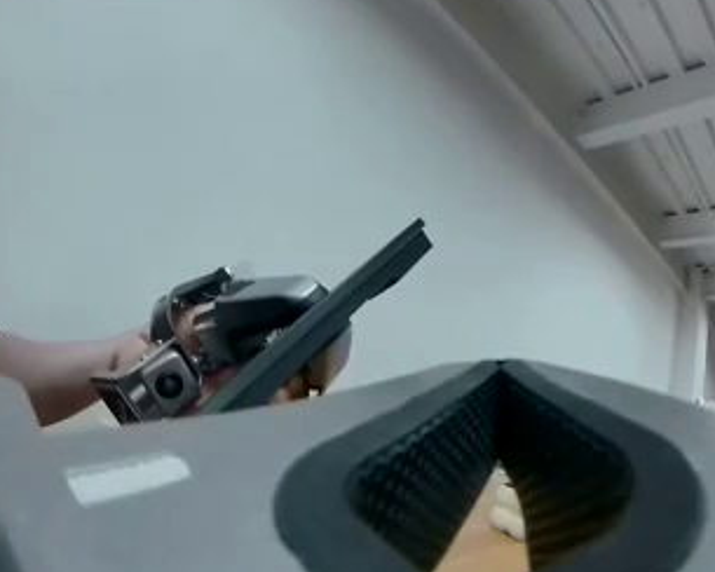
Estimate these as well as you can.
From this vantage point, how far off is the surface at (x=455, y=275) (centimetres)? Approximately 168.7 centimetres.
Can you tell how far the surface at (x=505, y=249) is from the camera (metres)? Approximately 1.819 metres.
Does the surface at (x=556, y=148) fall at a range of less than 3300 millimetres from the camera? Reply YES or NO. YES.
